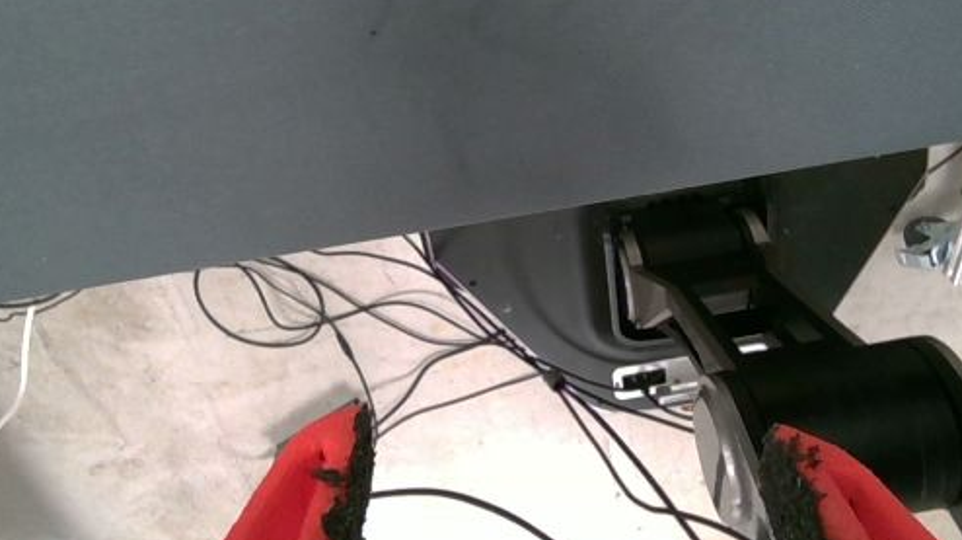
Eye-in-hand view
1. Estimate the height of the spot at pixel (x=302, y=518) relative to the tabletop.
16.8 centimetres
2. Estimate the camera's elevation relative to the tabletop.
21.9 centimetres
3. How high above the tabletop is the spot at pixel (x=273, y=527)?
16.9 centimetres
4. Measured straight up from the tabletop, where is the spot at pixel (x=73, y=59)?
0.0 centimetres
